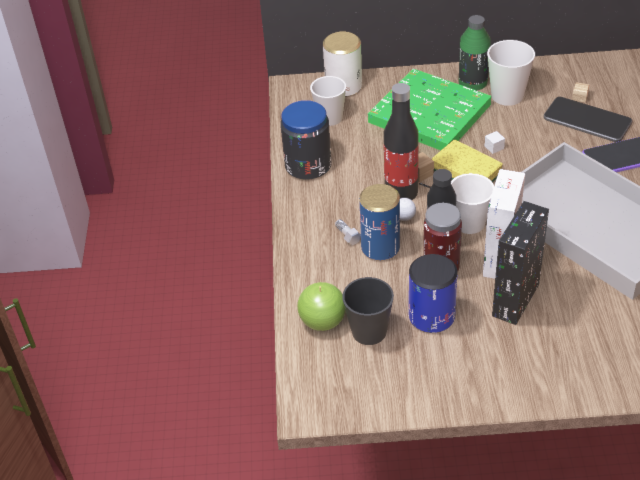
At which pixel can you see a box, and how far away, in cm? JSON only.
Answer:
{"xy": [436, 108], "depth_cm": 203.3}

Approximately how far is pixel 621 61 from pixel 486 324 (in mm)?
762

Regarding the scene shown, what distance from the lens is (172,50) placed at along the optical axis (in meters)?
3.751

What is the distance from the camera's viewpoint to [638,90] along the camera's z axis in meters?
2.075

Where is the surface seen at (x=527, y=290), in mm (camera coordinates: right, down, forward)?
(326, 79, 1664)

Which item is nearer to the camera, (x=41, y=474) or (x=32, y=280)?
(x=41, y=474)

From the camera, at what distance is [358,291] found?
5.444 feet

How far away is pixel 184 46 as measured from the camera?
3.764m

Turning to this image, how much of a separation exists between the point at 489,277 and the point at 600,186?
30.2 centimetres

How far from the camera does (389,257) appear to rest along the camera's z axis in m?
1.784

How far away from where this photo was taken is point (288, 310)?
1723 millimetres

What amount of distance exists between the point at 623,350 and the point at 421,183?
0.485 m

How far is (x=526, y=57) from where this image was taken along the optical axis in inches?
80.47

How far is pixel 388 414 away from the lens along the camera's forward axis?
5.147 ft

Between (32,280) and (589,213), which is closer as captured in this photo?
(589,213)

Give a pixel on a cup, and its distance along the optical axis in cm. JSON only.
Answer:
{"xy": [368, 302], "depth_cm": 167.7}

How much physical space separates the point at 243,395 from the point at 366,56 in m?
0.908

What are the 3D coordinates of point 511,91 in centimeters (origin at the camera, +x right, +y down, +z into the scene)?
(36.7, -28.5, 203.4)

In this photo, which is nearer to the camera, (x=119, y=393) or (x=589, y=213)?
(x=589, y=213)
